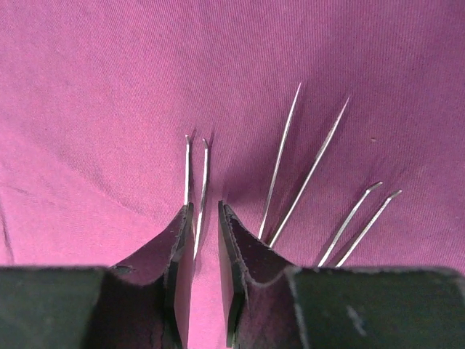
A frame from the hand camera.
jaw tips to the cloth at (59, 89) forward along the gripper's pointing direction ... 4.2 cm
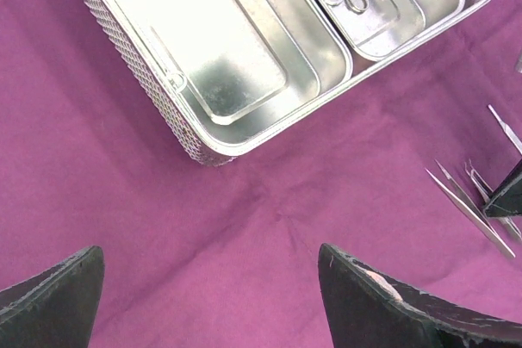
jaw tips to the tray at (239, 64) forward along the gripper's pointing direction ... 24.6 cm
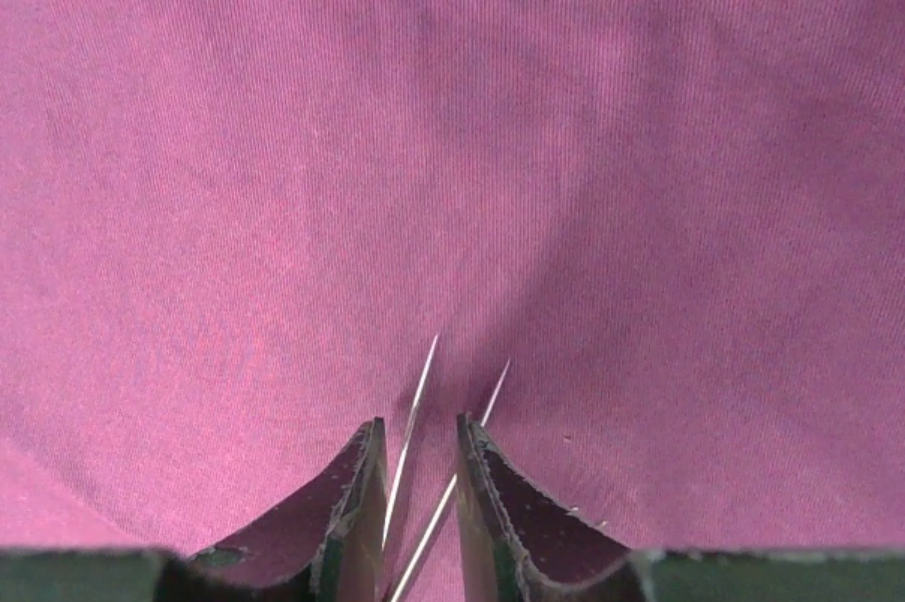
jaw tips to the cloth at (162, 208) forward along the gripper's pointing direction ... 3.6 cm
